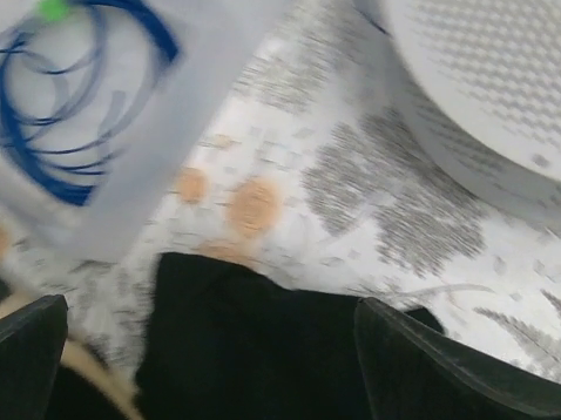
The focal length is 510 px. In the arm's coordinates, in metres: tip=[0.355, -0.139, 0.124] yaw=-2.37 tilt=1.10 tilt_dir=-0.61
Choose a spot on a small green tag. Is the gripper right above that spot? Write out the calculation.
Small green tag: pixel (52, 7)
Going straight down, the gripper lands at: (278, 317)
Error right in the picture ≈ -0.141 m
Error up in the picture ≈ 0.193 m
Picture right, in the arm's axes = (cos(yaw), sin(yaw)) = (cos(-2.37), sin(-2.37)) = (-0.717, -0.697)
Picture up, in the arm's axes = (-sin(yaw), cos(yaw)) = (0.697, -0.717)
Move = error right × picture right + error up × picture up = -0.141 × (-0.717, -0.697) + 0.193 × (0.697, -0.717) = (0.236, -0.040) m
Target = tip + move = (0.355, -0.139) + (0.236, -0.040) = (0.591, -0.179) m
Distance to move = √(0.236² + (-0.040)²) = 0.239 m
Lined up (within 0.02 m)? 0.239 ≥ 0.02, so no
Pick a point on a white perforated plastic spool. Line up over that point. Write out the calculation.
White perforated plastic spool: pixel (556, 46)
Going straight down, the gripper lands at: (278, 317)
Error right in the picture ≈ 0.109 m
Error up in the picture ≈ 0.089 m
Picture right, in the arm's axes = (cos(yaw), sin(yaw)) = (cos(-2.37), sin(-2.37)) = (-0.717, -0.697)
Picture up, in the arm's axes = (-sin(yaw), cos(yaw)) = (0.697, -0.717)
Move = error right × picture right + error up × picture up = 0.109 × (-0.717, -0.697) + 0.089 × (0.697, -0.717) = (-0.016, -0.140) m
Target = tip + move = (0.355, -0.139) + (-0.016, -0.140) = (0.339, -0.279) m
Distance to move = √((-0.016)² + (-0.140)²) = 0.141 m
Already lined up (within 0.02 m)? 0.141 ≥ 0.02, so no
